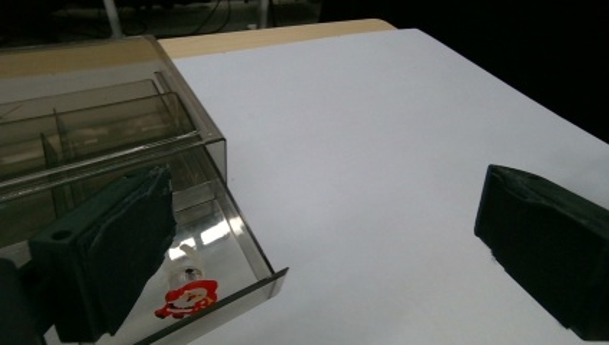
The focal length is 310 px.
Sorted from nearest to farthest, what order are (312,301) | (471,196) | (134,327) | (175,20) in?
(134,327) → (312,301) → (471,196) → (175,20)

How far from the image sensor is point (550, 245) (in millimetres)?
68

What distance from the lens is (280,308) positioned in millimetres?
211

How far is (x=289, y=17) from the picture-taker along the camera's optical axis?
209.8 centimetres

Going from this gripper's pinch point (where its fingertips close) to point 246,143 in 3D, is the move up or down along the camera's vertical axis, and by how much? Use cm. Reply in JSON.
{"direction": "up", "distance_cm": 3.8}

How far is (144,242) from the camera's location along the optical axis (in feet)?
0.252

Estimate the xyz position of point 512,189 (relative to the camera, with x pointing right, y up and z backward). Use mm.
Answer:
(52, -4, -78)

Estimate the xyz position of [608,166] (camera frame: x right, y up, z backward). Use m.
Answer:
(0.385, 0.009, -0.393)

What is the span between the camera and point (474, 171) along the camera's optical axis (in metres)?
0.343

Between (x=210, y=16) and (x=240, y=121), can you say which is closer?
(x=240, y=121)

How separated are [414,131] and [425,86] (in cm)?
12.0

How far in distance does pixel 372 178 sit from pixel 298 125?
10.2 centimetres

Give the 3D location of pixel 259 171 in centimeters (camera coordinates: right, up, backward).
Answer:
(-4.2, 0.1, -29.2)

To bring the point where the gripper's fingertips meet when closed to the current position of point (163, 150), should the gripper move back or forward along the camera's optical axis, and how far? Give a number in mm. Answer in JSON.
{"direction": "forward", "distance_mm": 43}

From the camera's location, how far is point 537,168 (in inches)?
14.37

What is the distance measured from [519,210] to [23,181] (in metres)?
0.183

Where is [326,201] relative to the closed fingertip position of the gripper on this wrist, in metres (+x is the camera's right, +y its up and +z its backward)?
(0.010, -0.019, -0.168)

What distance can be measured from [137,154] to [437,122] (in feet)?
1.163

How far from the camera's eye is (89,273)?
0.059 meters

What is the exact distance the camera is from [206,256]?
228 mm

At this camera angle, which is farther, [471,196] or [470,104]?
[470,104]

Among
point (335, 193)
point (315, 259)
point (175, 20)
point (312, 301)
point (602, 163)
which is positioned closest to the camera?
point (312, 301)

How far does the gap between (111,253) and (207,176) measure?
102mm

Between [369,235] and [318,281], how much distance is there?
64 mm

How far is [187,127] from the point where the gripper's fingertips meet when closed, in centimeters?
10.9

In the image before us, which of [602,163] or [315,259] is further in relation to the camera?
[602,163]

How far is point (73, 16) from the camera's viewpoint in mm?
1635
